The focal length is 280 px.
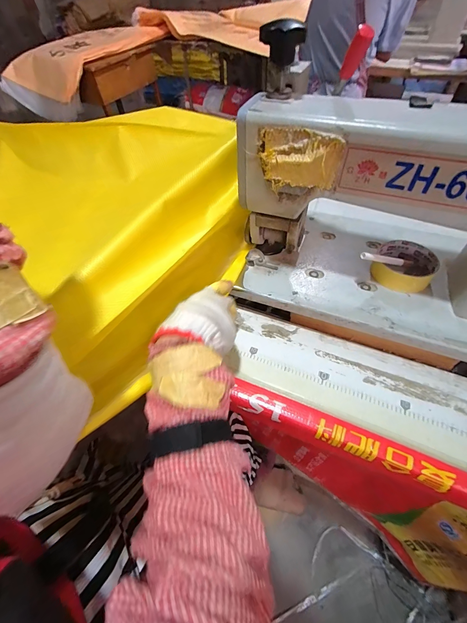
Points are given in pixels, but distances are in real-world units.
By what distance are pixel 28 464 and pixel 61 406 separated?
30 millimetres

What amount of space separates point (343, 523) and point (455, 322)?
0.787 meters

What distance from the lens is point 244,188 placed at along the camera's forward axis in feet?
1.166

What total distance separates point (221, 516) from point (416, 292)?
1.209 feet

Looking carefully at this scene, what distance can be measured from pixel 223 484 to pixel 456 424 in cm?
29.7

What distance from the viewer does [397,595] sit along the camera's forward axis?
766 millimetres

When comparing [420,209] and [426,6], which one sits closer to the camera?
[420,209]

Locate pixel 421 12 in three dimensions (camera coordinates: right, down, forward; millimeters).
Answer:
(910, -1446, 1332)

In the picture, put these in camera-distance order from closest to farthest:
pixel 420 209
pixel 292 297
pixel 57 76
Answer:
pixel 420 209 → pixel 292 297 → pixel 57 76

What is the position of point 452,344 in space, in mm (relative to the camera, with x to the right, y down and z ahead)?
(264, 39, 332)

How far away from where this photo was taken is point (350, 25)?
1050mm

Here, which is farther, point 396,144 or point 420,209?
point 420,209

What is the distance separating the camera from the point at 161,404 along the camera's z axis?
9.39 inches

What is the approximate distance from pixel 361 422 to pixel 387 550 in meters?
0.762

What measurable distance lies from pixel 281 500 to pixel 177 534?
2.815 feet

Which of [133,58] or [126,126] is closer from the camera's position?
[126,126]

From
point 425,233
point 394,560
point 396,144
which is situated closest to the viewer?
point 396,144

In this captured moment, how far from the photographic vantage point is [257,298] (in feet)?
1.318

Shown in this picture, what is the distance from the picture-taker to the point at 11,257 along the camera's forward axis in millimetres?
131

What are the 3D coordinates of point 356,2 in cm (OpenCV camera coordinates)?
(44.5, -111.3, 99.4)

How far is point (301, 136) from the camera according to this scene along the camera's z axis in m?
0.283

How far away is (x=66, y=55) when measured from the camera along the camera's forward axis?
1.454 metres

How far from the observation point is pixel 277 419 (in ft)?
1.119
